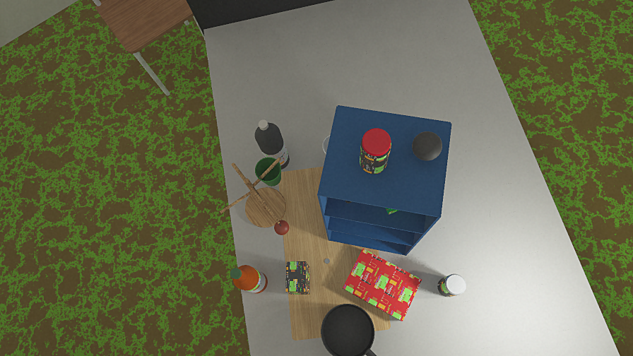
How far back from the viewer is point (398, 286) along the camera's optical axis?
138.6cm

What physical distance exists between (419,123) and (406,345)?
78.0 centimetres

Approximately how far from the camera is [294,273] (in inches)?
51.74

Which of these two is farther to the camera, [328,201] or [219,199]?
[219,199]

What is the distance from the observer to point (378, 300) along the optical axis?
1375mm

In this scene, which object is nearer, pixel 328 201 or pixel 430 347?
pixel 328 201

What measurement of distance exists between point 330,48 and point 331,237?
2.692 ft

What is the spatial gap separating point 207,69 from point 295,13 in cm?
99.2

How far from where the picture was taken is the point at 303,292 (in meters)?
1.31

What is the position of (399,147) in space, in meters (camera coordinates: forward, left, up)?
(0.971, -0.197, 0.073)

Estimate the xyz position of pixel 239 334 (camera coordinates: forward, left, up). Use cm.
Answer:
(207.9, 38.9, -79.3)

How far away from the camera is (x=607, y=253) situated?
208.0cm

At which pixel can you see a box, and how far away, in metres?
(297,277), 1.308 metres

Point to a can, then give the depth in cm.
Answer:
(451, 285), 129.2 cm

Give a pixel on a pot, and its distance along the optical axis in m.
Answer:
(347, 331), 1.379 m

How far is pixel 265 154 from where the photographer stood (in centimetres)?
145.2

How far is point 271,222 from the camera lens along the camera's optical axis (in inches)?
59.51

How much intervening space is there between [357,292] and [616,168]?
1756mm

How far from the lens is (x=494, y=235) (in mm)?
1453

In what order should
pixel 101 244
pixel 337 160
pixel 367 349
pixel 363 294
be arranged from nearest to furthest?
pixel 337 160, pixel 367 349, pixel 363 294, pixel 101 244

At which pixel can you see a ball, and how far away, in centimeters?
(427, 145), 90.0 centimeters
